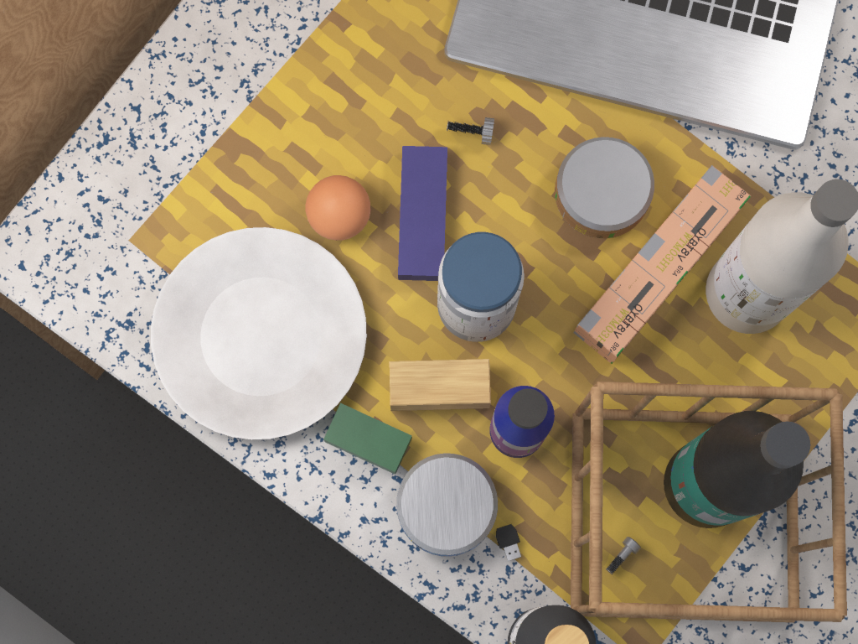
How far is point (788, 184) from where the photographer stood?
1395 millimetres

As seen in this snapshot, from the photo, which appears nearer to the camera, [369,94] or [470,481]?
[470,481]

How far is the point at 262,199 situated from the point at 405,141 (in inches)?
5.42

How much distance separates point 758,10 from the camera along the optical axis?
1412mm

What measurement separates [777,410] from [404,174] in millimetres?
385

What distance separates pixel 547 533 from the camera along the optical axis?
1.334 metres

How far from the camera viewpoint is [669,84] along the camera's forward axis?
1.399m

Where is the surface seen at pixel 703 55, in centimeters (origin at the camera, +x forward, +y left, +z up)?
(140.4, -24.7, 23.9)

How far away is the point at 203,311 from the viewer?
1.364 m

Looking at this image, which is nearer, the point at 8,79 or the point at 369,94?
the point at 8,79

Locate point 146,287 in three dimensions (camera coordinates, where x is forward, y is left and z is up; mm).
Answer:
(1375, 249, 31)

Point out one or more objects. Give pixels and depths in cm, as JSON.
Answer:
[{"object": "jar", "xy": [479, 286], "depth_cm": 123.7}]

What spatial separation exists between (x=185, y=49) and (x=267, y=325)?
0.880 ft

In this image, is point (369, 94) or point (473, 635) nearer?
point (473, 635)

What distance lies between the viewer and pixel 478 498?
1304 mm

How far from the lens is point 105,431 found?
2.071 metres

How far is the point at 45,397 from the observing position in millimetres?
2080

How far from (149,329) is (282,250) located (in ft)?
0.447
